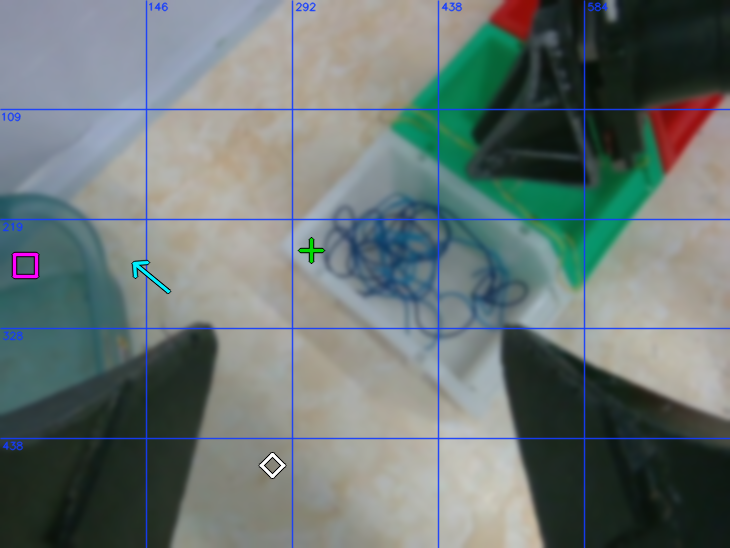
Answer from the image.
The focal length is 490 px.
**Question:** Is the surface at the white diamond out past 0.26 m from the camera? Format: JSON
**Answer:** {"value": true}

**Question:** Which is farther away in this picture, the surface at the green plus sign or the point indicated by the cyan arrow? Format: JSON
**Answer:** {"value": "point indicated by the cyan arrow"}

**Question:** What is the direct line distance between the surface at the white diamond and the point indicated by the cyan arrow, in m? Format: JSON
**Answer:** {"value_m": 0.215}

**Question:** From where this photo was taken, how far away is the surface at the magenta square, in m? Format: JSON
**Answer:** {"value_m": 0.422}

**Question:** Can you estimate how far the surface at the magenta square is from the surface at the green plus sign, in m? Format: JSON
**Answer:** {"value_m": 0.268}

